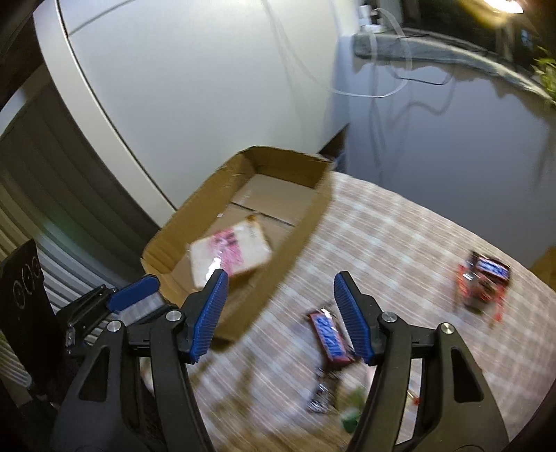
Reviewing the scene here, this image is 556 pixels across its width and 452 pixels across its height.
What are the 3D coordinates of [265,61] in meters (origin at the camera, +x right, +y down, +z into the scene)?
(-0.026, -0.313, 0.341)

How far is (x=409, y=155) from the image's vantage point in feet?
1.990

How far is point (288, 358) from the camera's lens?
19.5 centimetres

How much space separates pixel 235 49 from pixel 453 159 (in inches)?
26.08

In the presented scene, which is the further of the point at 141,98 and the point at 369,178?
the point at 369,178

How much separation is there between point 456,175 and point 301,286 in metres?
0.647

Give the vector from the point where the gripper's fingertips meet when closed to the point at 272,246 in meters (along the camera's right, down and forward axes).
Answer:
(-0.010, 0.000, 0.158)

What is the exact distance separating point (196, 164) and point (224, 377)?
323mm

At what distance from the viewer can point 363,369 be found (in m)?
0.169

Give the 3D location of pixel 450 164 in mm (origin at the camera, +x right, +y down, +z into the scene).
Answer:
(546, -174, 504)

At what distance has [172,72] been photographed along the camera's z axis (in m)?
0.232

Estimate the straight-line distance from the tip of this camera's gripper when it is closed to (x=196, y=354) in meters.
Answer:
0.075

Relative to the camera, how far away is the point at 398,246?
0.242 m

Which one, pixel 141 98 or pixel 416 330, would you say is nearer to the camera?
pixel 416 330

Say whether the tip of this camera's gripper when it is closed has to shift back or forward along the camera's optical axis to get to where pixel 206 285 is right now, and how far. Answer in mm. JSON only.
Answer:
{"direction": "back", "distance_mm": 30}

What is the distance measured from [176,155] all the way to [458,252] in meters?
0.437

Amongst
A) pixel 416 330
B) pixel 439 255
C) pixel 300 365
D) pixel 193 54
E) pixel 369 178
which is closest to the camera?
pixel 416 330

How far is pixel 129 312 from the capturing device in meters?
0.271

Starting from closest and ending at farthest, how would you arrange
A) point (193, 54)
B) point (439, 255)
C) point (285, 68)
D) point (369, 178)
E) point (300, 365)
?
point (300, 365), point (439, 255), point (193, 54), point (285, 68), point (369, 178)

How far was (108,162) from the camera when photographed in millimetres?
213

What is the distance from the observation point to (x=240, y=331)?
8.54 inches

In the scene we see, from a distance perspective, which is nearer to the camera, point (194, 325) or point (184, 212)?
point (194, 325)

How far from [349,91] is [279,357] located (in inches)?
28.62

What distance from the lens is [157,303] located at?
27.1 centimetres

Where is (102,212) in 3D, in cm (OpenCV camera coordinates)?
(-36.3, -1.4, 33.2)

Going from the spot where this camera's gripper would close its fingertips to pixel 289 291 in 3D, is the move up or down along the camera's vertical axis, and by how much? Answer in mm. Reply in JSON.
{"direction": "down", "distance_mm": 49}

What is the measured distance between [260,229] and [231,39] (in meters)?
0.331
